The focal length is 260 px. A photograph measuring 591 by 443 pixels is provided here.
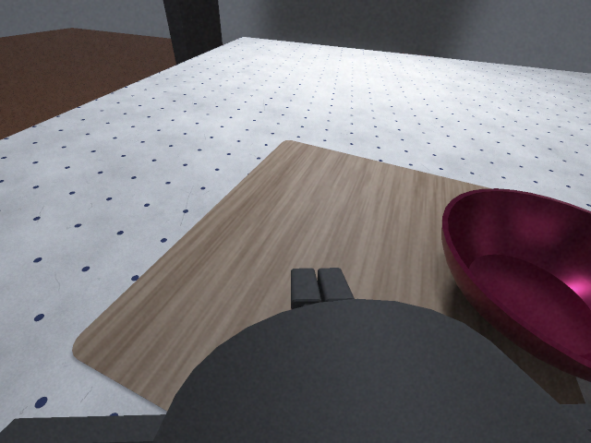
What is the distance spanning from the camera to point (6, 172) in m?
0.216

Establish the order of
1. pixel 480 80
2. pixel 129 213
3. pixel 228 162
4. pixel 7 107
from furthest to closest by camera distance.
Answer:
pixel 7 107 > pixel 480 80 > pixel 228 162 > pixel 129 213

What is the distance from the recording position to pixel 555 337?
0.134 m

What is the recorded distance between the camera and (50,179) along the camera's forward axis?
212 mm

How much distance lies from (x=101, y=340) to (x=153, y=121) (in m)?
0.264

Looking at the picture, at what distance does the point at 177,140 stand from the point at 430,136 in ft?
0.978

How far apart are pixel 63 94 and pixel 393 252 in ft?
9.288

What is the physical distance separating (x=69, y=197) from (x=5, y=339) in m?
0.110

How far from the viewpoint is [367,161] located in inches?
10.53

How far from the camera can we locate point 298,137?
0.991 ft

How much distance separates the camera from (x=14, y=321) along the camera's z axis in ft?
0.417

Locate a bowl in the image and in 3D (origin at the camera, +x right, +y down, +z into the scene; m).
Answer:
[525,270], at (0.146, 0.031, 0.167)

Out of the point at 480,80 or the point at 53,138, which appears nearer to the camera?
the point at 53,138

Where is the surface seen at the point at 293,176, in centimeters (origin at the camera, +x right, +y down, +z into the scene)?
(-0.2, -4.0, 23.8)

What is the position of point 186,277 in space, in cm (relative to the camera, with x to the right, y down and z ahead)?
(-6.3, 3.2, 15.1)

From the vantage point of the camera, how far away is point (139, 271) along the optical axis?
15.3 cm

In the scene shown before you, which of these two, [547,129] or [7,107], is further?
[7,107]

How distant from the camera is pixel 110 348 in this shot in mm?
120
